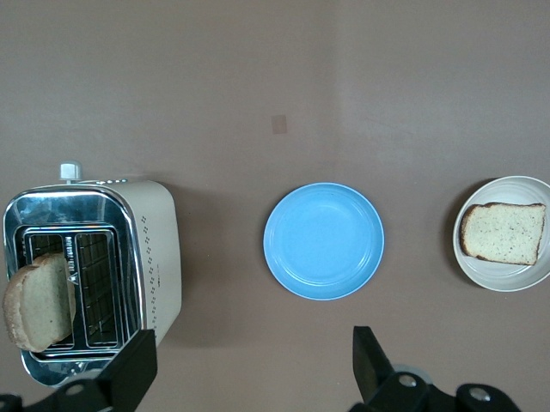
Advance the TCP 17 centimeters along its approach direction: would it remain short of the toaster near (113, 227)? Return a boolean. true
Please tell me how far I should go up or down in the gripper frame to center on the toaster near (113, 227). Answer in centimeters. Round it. It's 2 centimeters up in the gripper's frame.
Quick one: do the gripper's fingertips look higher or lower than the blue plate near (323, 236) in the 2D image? In the 2D image, the gripper's fingertips appear lower than the blue plate near (323, 236).
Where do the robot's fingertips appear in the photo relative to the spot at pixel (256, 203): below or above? The robot's fingertips appear below the spot at pixel (256, 203) in the photo.
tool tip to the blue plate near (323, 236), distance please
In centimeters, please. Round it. Looks like 41 centimeters.
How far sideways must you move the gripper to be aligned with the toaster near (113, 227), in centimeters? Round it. Probably 18 centimeters left.
